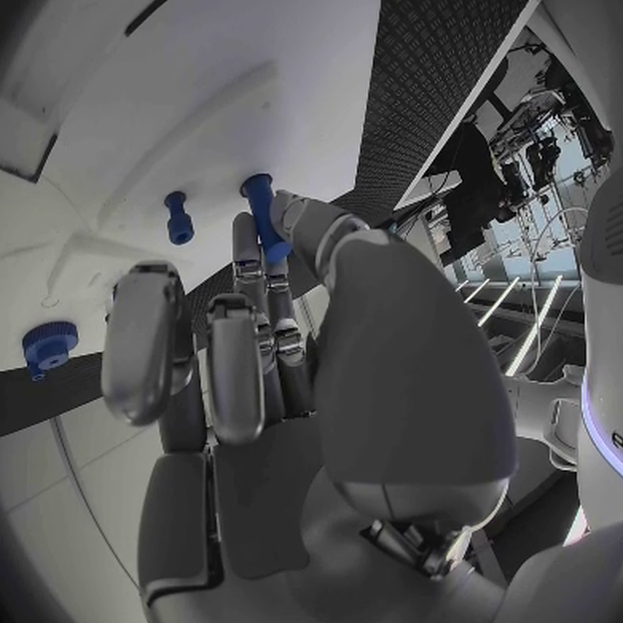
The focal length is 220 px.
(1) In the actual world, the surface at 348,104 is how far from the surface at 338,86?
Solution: 18 mm
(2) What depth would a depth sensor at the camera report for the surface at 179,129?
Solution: 66 mm
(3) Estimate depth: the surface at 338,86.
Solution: 87 mm
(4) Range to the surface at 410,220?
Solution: 595 mm
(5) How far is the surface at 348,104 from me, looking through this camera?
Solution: 103 mm
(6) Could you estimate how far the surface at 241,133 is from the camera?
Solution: 87 mm
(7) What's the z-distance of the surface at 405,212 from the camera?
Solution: 568 mm
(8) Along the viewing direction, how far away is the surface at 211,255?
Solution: 191 mm
